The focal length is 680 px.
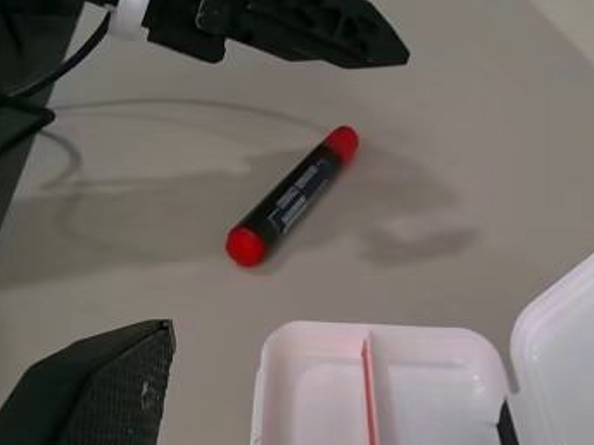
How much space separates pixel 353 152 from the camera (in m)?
0.390

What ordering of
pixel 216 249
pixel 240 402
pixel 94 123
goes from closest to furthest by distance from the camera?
pixel 240 402
pixel 216 249
pixel 94 123

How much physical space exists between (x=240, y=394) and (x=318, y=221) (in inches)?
4.56

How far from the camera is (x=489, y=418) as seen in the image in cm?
24.5

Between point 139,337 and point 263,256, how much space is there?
0.724 feet

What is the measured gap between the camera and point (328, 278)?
311mm

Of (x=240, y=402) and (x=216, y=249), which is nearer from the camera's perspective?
(x=240, y=402)

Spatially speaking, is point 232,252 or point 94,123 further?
point 94,123

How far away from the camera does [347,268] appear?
31.7 cm

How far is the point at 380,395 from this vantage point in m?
0.255

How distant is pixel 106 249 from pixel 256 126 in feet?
0.439

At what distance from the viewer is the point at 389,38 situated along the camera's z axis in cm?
30.6

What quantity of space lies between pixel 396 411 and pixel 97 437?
19.1cm

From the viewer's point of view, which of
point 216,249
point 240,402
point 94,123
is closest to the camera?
point 240,402

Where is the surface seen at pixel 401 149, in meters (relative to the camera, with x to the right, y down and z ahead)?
(0.062, -0.043, 0.405)

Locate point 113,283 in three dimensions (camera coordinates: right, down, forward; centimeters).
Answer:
(-8.0, 2.7, 30.4)

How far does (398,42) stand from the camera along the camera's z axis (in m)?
0.309

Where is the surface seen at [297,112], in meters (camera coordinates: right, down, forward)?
(0.001, -0.067, 0.432)

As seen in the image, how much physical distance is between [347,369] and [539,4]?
19.49 inches

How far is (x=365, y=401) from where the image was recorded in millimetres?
252

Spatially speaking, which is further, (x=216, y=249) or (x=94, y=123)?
(x=94, y=123)

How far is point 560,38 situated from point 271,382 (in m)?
0.438

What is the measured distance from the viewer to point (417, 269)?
316 millimetres
